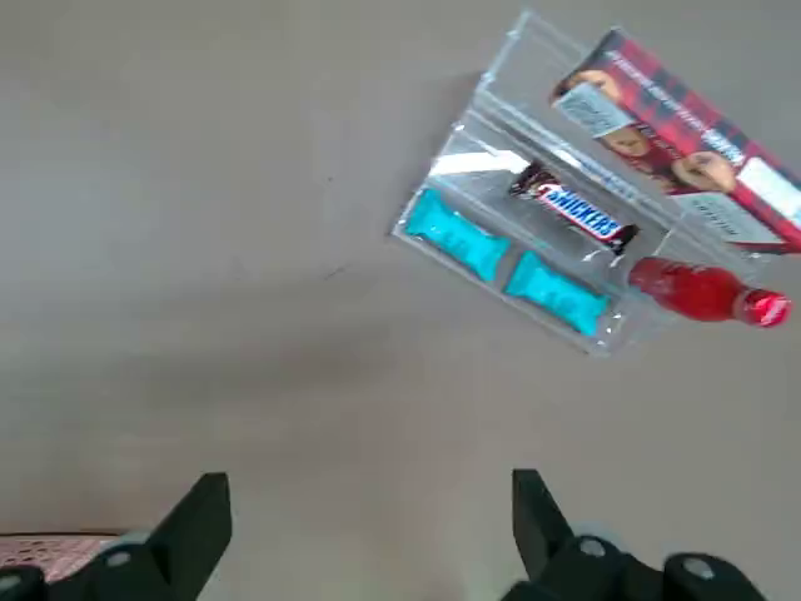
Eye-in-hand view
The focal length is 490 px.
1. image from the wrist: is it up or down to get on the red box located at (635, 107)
up
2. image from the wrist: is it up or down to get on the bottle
up
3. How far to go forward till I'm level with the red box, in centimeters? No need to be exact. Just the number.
23
